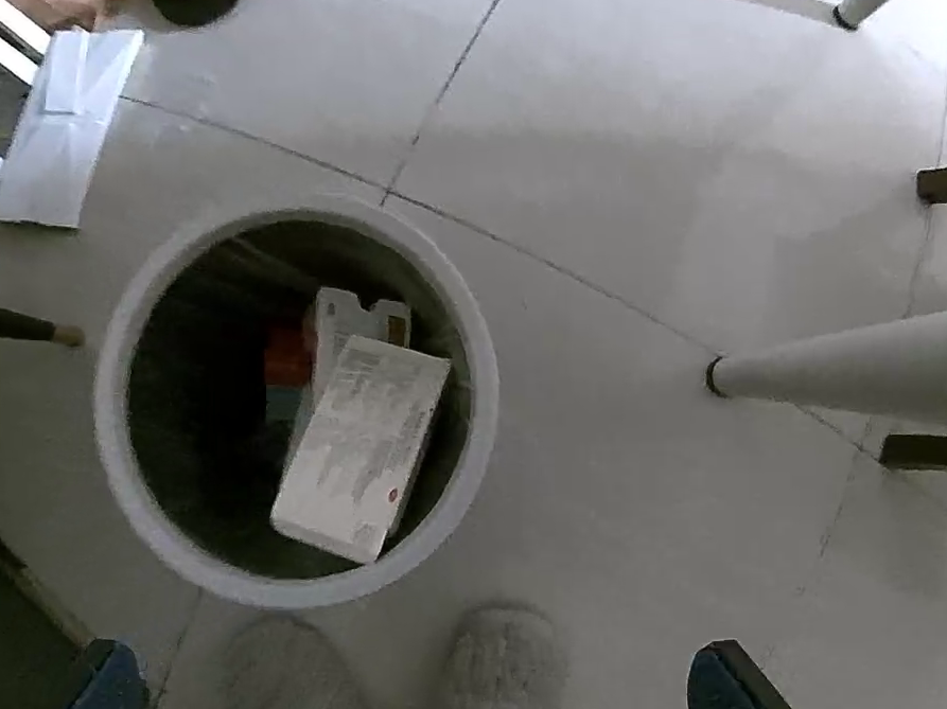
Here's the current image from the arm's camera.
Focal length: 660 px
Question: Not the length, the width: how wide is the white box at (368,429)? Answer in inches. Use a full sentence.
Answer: Measured across, the white box at (368,429) comes to 3.2 inches.

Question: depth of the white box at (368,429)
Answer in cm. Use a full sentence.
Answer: Seen from the camera, the white box at (368,429) lies at a depth of 44.9 centimeters.

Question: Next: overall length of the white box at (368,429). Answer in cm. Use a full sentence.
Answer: Along its longest axis, the white box at (368,429) measures 15.2 centimeters.

